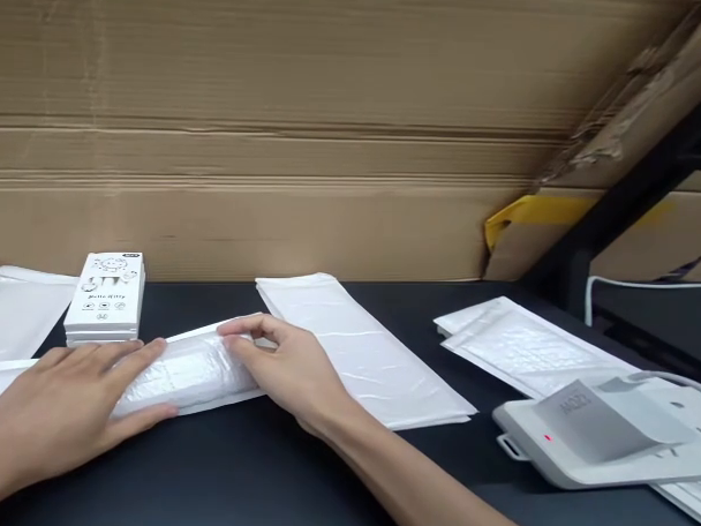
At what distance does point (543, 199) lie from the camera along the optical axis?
566mm

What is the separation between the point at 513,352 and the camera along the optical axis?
1.401ft

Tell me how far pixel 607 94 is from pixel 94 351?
601mm

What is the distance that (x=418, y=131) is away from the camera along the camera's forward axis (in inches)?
18.03

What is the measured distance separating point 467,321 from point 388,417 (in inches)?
7.78

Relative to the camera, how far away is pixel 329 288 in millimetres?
473

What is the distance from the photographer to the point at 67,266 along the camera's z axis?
1.138ft

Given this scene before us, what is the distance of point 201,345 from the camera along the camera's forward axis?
27.0cm

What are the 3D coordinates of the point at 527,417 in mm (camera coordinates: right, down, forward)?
(129, 162, 345)

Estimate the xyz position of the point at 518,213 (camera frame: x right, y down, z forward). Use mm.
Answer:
(188, -77, 576)

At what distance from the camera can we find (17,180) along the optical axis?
27.9cm

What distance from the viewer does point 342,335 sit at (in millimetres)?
388

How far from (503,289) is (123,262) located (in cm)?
56.7

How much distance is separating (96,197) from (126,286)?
138 mm

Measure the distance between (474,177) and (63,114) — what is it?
1.545 ft

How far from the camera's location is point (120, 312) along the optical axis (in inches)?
10.99

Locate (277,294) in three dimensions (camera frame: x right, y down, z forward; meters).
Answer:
(-0.082, 0.049, 0.428)
